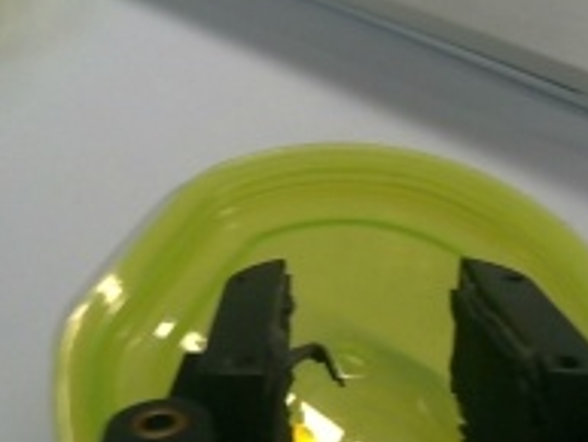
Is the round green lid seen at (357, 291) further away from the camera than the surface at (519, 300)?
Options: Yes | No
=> Yes
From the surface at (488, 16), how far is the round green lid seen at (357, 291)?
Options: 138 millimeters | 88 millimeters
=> 138 millimeters
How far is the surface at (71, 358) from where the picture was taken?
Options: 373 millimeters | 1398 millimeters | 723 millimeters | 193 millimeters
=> 193 millimeters
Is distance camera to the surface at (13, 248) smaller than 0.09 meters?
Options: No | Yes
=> No
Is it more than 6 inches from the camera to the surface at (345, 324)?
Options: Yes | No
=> Yes
